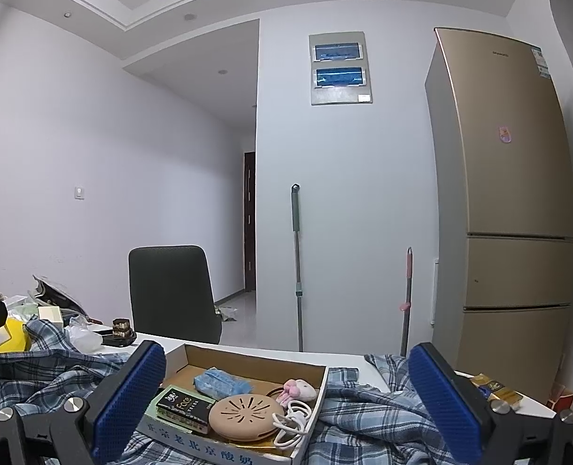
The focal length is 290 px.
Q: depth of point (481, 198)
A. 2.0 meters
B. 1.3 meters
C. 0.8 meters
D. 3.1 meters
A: C. 0.8 meters
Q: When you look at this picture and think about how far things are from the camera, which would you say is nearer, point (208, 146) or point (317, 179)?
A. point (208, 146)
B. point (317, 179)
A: B. point (317, 179)
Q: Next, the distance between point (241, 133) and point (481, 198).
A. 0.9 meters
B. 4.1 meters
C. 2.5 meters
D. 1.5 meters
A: B. 4.1 meters
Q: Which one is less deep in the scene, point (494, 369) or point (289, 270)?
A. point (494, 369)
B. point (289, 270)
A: A. point (494, 369)
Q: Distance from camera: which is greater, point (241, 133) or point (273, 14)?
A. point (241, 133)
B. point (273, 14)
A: A. point (241, 133)
